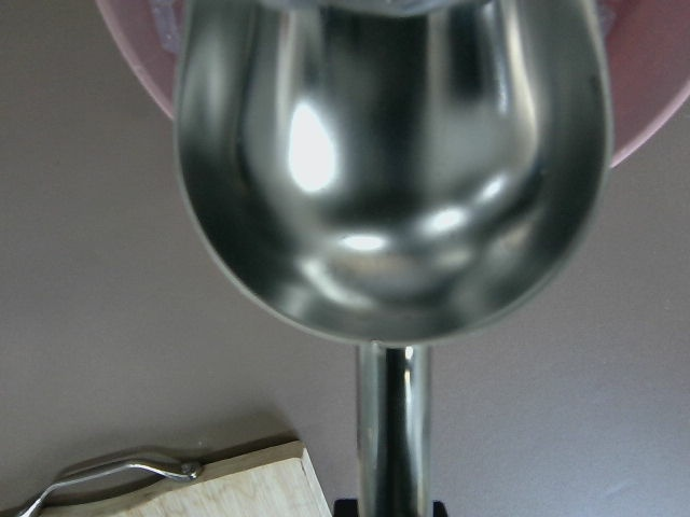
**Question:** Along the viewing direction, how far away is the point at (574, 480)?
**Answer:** 30.1 centimeters

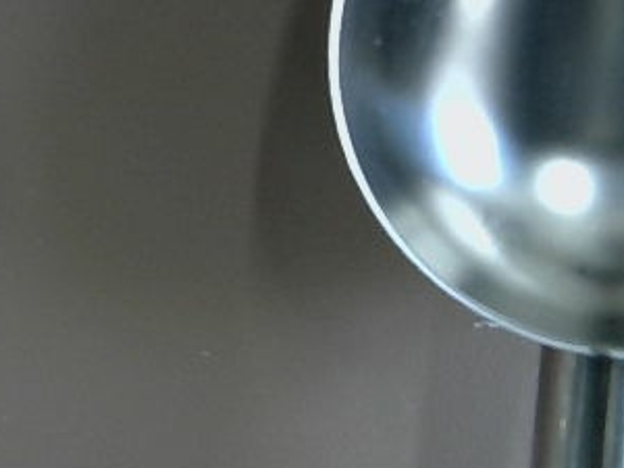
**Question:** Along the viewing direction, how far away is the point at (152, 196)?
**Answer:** 20.1 centimeters

